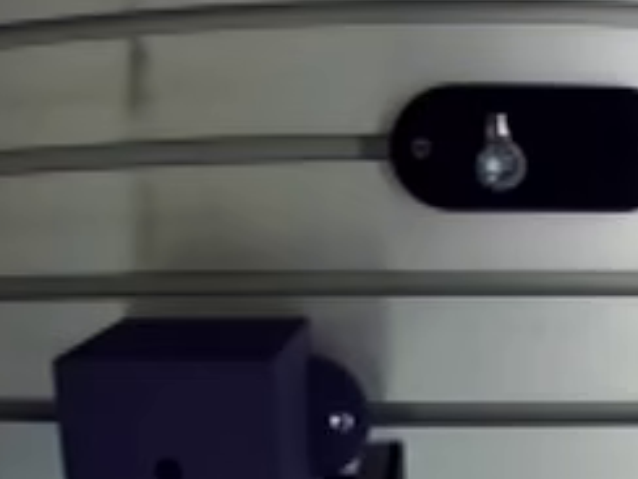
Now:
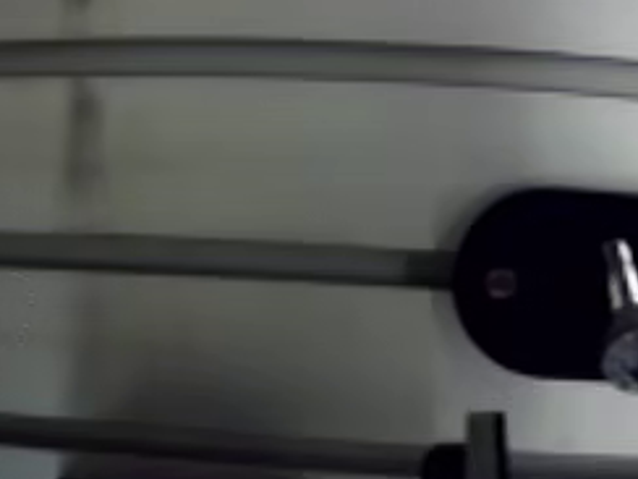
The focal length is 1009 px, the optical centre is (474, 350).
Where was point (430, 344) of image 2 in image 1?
[380, 198]
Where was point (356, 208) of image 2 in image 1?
[326, 109]
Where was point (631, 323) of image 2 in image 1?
[497, 148]
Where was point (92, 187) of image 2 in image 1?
[145, 109]
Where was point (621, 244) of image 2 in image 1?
[499, 115]
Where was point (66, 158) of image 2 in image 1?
[127, 90]
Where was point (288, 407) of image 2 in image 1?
[286, 250]
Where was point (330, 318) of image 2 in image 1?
[312, 185]
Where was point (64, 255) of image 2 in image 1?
[125, 159]
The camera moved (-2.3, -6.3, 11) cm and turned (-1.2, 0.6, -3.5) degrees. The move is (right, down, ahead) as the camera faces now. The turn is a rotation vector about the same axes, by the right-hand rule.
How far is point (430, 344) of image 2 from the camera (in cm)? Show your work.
Same point in image 1: (380, 198)
Lens distortion: small
Corrected for the turn = (380, 198) rotated by (1.2, -0.6, 3.5) degrees = (379, 170)
Parallax in y = 170 - 344 = -174 px
Pixels from centre = 170 - 350 = -180 px
Depth = (focal length * move down - pixels from centre * move ahead) / parallax = (1009 * (-6.3) - (-180) * 11) / (-174) = (-6356.7 - (-1980)) / (-174) = -4376.7 / (-174) = 25.2 cm
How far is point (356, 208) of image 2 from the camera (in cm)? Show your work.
Same point in image 1: (326, 109)
Lens distortion: too large to triangulate
Estimated depth: about 24.2 cm
